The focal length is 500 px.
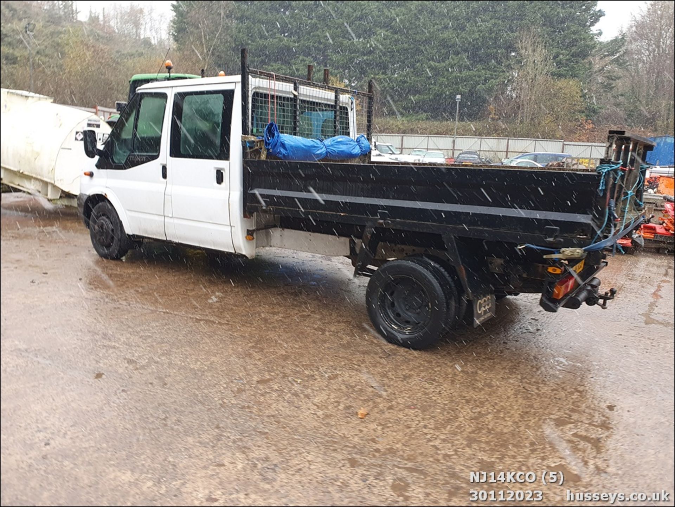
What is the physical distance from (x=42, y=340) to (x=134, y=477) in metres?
2.20

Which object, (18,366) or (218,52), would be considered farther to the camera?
(218,52)

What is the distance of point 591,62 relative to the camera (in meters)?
34.7

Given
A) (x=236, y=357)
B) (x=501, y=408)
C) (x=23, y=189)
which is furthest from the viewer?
(x=23, y=189)

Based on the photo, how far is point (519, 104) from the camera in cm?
3400

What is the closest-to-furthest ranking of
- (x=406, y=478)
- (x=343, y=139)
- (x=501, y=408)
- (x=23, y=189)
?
(x=406, y=478)
(x=501, y=408)
(x=343, y=139)
(x=23, y=189)

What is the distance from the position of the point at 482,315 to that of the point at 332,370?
1.37 metres

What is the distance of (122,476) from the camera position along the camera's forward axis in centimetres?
270

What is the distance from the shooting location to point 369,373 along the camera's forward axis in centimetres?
408

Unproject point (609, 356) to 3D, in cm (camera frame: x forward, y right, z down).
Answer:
(451, 246, 93)

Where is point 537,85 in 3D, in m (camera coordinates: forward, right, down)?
(32.06, 12.81, -10.75)

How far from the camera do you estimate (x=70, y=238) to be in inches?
348

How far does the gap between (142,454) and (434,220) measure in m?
2.75

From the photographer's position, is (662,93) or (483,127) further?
(483,127)

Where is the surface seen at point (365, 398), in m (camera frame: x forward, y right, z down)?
(3.70, 0.21, 1.07)

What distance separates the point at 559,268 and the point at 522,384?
978mm

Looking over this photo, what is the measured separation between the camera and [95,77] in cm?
2694

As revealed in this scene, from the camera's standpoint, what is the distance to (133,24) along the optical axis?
1788 inches

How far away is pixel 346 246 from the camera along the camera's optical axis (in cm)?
533

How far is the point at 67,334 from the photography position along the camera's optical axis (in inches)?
179

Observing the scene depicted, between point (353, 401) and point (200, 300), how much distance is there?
2788 millimetres

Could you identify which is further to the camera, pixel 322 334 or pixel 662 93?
pixel 662 93

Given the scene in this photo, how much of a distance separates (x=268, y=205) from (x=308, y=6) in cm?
4057
